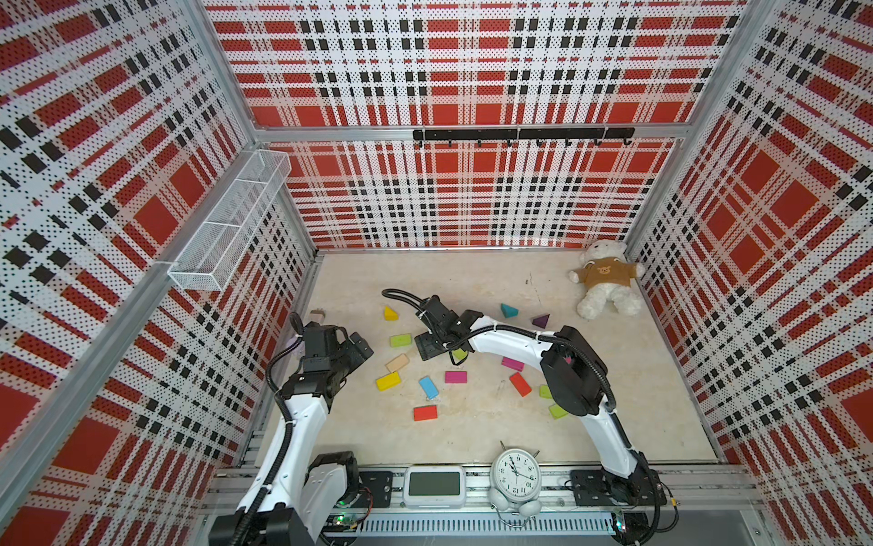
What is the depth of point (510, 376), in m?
0.920
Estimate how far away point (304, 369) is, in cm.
62.5
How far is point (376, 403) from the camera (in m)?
0.887
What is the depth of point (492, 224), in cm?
122.3
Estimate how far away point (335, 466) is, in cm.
63.8
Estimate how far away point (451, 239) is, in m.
1.269
